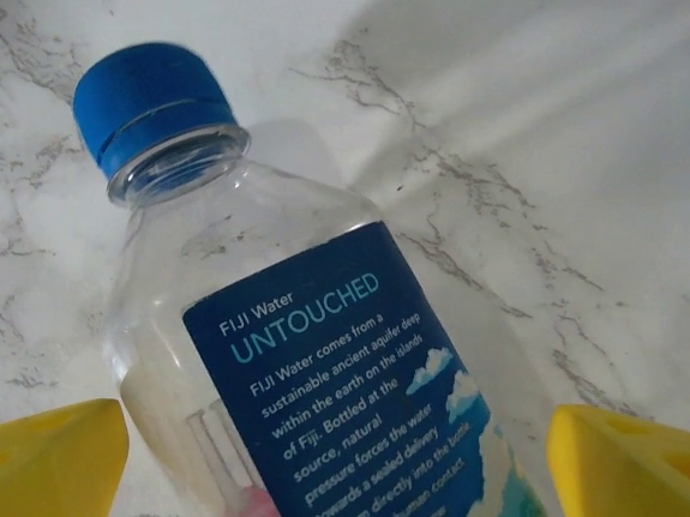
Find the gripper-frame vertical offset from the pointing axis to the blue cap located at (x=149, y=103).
59 mm up
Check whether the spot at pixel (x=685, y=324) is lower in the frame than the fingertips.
no
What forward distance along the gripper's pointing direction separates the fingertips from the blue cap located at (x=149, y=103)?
21 mm
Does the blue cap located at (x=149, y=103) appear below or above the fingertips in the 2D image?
above
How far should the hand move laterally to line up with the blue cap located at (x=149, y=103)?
36 mm to the left
